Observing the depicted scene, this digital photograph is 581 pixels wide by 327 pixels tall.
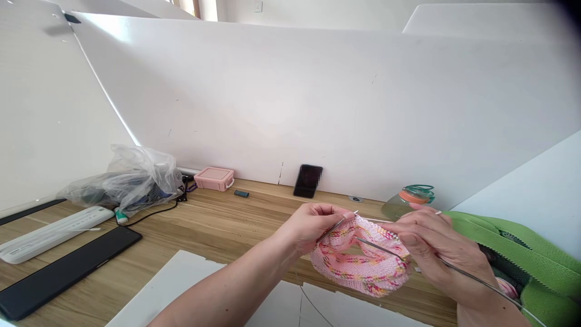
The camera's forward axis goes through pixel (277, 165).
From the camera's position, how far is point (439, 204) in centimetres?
56.6

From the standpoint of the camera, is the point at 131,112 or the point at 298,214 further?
the point at 131,112

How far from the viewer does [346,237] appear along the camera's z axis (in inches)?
8.61

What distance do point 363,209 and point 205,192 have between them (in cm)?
57.5

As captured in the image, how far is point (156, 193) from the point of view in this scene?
0.424m

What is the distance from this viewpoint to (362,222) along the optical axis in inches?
8.26

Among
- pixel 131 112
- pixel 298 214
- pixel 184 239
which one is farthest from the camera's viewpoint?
pixel 131 112

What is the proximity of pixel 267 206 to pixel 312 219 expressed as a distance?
0.988ft

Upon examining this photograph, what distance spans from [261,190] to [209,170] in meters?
0.220

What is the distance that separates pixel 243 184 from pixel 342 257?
1.396ft

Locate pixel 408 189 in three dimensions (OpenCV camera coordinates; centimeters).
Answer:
(39.8, 9.6, 43.5)

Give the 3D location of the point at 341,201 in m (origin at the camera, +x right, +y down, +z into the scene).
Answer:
(0.240, 0.179, 0.537)

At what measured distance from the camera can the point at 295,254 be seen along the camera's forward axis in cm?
19.3

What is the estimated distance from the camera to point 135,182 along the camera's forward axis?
16.38 inches

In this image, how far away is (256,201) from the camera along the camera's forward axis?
19.60 inches

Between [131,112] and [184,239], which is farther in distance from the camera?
[131,112]

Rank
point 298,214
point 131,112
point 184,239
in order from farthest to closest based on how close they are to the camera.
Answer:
1. point 131,112
2. point 184,239
3. point 298,214

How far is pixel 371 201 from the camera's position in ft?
1.844

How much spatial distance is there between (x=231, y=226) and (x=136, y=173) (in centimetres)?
36.0

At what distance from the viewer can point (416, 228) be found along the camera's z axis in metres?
0.168

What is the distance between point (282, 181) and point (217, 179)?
0.253 meters

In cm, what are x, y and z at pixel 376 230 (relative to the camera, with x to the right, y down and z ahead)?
(13.4, 11.7, 19.4)
